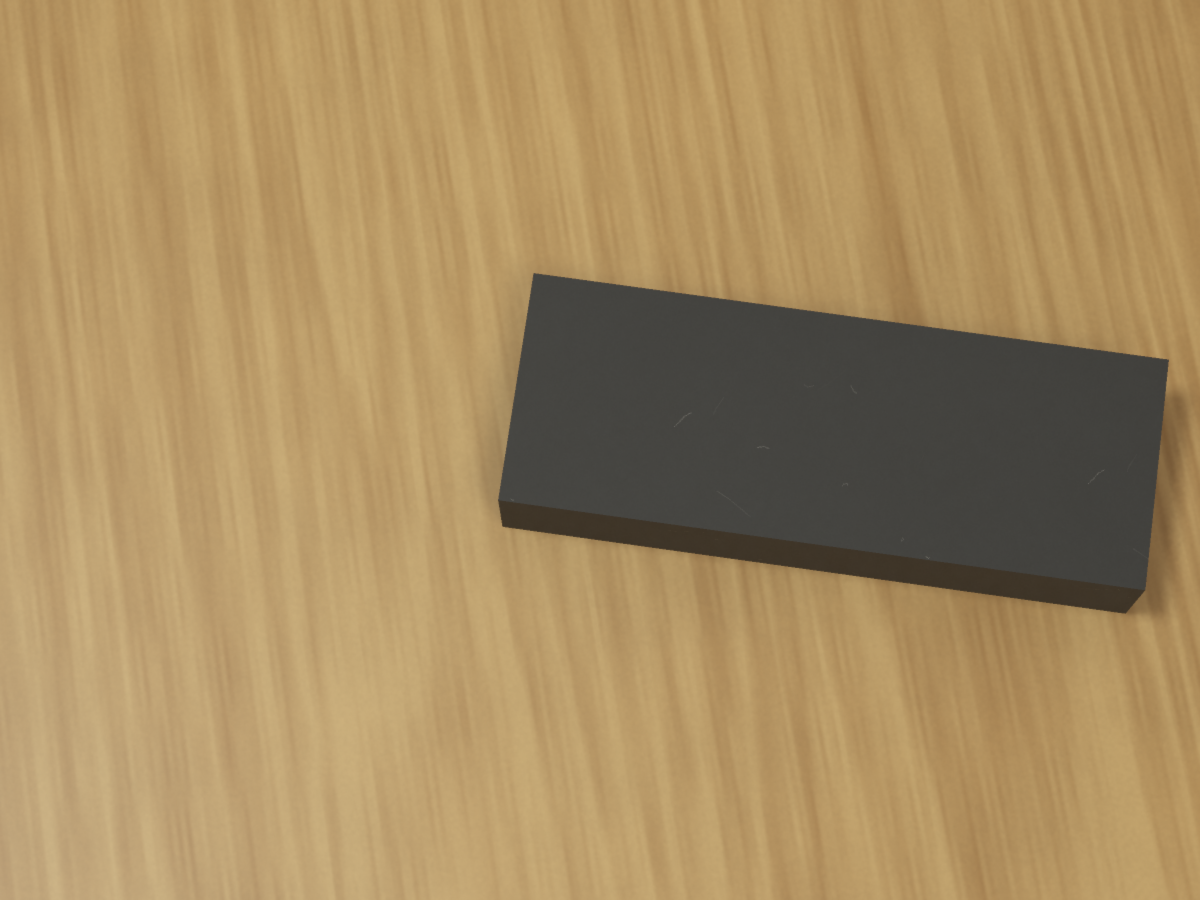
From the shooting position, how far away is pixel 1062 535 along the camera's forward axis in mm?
437

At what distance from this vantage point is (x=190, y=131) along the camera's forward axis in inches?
18.55

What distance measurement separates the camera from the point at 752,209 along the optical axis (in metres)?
0.468

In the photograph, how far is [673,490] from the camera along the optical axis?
439 millimetres

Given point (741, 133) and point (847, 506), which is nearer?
point (847, 506)

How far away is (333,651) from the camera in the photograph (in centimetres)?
45.1

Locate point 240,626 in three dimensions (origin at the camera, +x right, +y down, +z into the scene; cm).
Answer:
(-5.3, 2.6, 45.2)

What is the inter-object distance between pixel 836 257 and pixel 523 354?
54 millimetres

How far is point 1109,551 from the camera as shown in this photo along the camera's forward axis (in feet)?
1.432

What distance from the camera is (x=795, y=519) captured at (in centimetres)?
43.8

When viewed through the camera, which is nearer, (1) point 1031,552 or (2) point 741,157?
(1) point 1031,552

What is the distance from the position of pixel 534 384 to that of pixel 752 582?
0.146 ft

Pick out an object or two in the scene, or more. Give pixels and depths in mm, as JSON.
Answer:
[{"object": "block", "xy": [835, 443], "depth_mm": 440}]

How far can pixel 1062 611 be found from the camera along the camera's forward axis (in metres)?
0.452

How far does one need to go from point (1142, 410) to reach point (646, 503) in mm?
73

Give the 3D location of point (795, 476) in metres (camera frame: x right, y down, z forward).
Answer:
(0.028, 0.004, 0.439)

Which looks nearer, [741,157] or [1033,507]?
[1033,507]

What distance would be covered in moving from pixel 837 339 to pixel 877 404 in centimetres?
1.1
